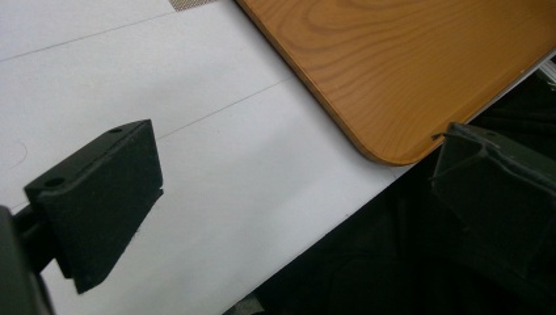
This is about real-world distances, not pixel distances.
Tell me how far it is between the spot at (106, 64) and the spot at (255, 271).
About 164 mm
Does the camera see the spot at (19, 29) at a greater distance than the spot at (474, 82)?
No
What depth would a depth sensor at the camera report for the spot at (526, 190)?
About 59 mm
